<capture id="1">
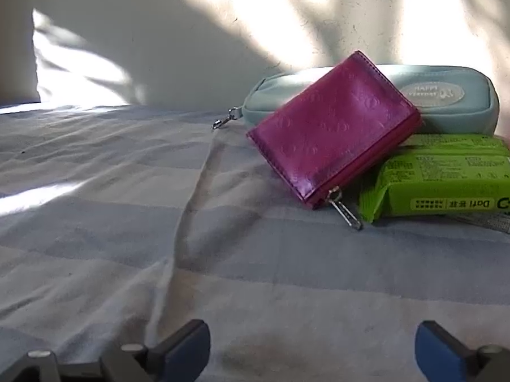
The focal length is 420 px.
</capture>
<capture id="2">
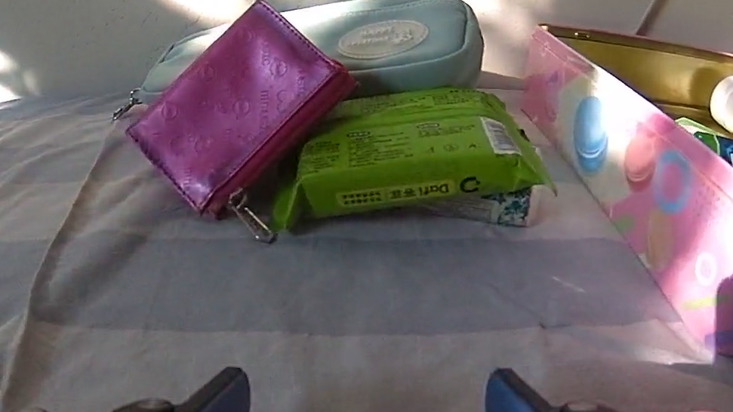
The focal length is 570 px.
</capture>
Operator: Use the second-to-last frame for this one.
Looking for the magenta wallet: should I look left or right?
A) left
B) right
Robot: B
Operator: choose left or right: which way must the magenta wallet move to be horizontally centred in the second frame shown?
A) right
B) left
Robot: A
